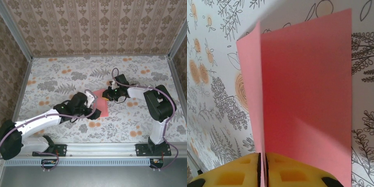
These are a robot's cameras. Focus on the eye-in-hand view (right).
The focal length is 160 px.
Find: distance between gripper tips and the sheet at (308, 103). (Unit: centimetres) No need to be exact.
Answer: 4 cm
